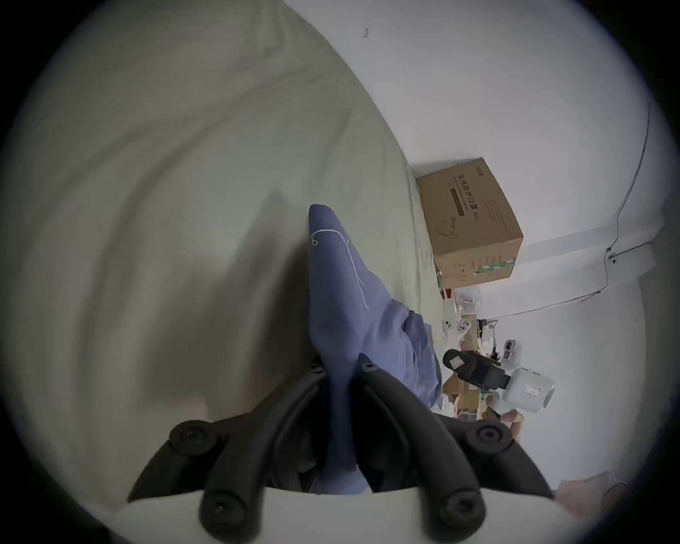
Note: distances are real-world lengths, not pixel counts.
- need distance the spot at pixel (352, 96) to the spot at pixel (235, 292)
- 0.596 meters
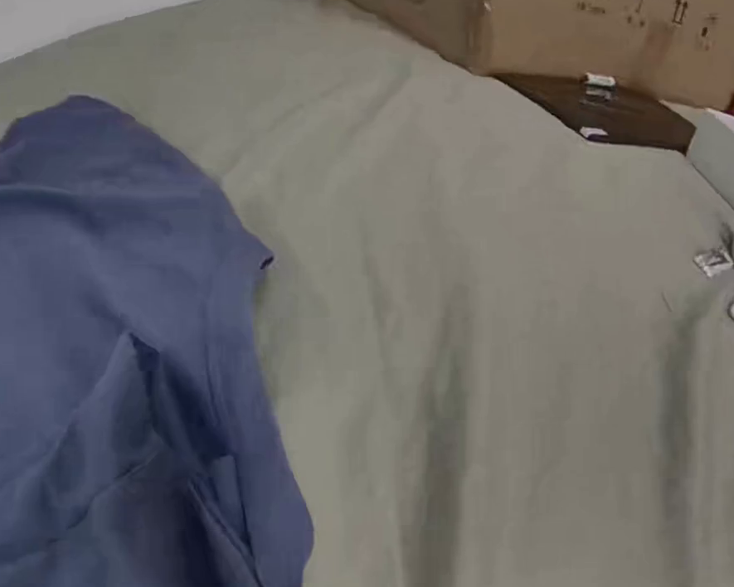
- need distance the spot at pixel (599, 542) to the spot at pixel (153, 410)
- 0.195 meters
